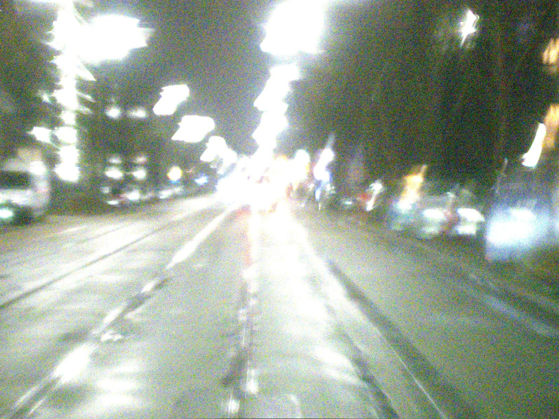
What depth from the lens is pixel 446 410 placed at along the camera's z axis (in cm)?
831

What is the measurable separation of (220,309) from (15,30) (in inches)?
1091

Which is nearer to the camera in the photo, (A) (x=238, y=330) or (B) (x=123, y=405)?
(B) (x=123, y=405)

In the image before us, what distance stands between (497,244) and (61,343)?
14.2 m

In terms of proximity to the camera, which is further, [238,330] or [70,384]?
[238,330]

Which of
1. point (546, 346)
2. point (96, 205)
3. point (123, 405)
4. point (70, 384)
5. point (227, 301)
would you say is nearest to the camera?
point (123, 405)

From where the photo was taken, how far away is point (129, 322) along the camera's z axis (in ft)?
41.5

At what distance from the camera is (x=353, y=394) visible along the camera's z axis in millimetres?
8866

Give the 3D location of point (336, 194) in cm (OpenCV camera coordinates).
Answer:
(361, -92, 7526)

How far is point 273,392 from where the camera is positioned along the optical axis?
28.3 ft

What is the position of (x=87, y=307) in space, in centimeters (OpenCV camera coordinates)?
(-233, 118, 1453)

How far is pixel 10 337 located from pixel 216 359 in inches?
98.9

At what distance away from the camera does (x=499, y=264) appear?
21.9 meters

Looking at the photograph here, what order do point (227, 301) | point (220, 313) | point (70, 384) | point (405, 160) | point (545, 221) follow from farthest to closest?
1. point (405, 160)
2. point (545, 221)
3. point (227, 301)
4. point (220, 313)
5. point (70, 384)

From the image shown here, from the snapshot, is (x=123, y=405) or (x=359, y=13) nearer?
(x=123, y=405)

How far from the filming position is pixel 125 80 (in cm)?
7143

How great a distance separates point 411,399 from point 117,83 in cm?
6423

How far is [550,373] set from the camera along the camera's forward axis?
10.2 m

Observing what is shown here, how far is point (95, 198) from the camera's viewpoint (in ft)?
218

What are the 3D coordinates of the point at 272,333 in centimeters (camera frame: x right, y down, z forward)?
(-7, 124, 1202)

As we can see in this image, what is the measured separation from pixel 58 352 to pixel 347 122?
64.0 metres

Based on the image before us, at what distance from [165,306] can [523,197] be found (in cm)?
1059

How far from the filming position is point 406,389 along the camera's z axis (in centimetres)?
909
